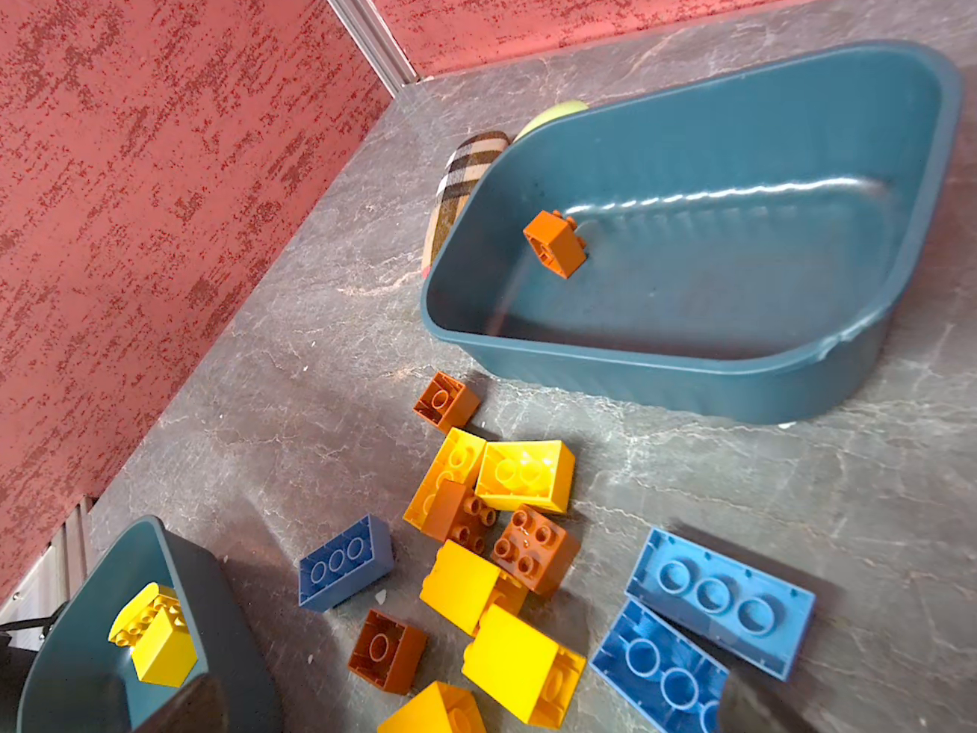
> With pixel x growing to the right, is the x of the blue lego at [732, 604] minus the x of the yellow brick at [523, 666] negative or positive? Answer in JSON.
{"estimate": "positive"}
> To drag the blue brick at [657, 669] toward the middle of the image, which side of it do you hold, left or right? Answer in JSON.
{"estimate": "left"}
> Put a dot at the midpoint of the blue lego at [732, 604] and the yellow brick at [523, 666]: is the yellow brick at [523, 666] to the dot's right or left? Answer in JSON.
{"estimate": "left"}
